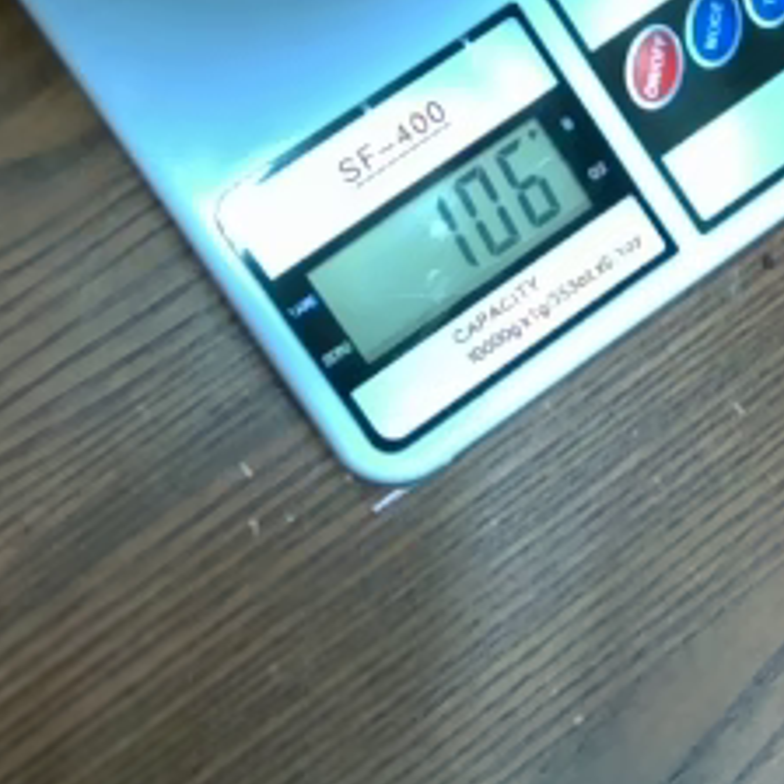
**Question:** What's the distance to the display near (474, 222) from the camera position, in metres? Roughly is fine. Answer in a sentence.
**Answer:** From the lens, the display near (474, 222) is about 0.21 metres away.

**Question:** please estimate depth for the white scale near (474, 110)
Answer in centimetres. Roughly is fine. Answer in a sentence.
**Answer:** Seen from the camera, the white scale near (474, 110) lies at a depth of 21 centimetres.

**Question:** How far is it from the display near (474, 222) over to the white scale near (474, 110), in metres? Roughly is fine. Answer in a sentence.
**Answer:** The white scale near (474, 110) lies at a distance from the display near (474, 222) of about 0.02 metres.

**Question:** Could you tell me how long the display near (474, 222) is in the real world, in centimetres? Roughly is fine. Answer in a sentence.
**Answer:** Based on the photo, the length of the display near (474, 222) is estimated at 5 centimetres.

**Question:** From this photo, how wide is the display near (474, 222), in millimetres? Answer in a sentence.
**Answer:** Side to side, the width of the display near (474, 222) is about 21 millimetres.

